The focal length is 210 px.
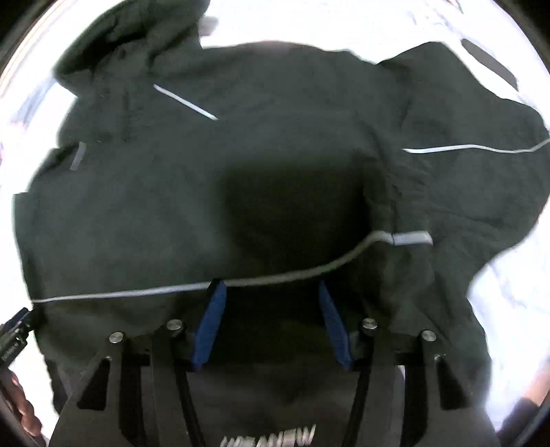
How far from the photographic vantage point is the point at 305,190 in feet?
0.438

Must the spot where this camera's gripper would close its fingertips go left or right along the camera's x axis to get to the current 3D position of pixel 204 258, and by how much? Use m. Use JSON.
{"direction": "left", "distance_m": 0.047}

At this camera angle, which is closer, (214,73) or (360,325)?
(360,325)

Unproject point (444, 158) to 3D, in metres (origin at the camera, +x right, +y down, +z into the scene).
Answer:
(0.140, -0.058, 0.125)

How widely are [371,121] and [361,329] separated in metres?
0.150

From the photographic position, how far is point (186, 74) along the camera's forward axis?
159mm

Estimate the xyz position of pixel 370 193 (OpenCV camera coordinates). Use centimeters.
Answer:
(6.0, -2.3, 12.2)

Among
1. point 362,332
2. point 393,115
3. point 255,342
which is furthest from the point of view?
point 393,115

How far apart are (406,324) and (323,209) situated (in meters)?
0.097

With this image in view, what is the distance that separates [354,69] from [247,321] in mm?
240

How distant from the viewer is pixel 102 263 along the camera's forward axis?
0.140m

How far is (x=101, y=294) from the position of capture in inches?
5.22

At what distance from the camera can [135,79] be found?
0.158 meters

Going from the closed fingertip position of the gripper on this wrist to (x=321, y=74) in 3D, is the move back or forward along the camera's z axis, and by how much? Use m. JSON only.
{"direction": "forward", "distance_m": 0.026}

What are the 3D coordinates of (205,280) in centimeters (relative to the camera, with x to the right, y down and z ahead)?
(-4.5, 3.4, 13.0)

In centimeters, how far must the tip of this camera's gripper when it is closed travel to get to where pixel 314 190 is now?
6.6

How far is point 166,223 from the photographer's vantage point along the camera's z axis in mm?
140

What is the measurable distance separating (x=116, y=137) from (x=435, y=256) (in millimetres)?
303

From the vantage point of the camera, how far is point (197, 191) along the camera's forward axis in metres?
0.141

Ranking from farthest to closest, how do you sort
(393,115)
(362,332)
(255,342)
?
(393,115) > (255,342) > (362,332)

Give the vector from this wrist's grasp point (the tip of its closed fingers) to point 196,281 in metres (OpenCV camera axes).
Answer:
(-0.053, -0.002, 0.001)

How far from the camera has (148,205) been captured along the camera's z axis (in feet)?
0.471

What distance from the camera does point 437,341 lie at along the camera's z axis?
0.056 metres

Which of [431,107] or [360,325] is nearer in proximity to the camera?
[360,325]

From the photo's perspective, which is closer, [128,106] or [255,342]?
[255,342]

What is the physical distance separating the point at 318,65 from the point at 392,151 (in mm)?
114

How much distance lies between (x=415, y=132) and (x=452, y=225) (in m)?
0.080
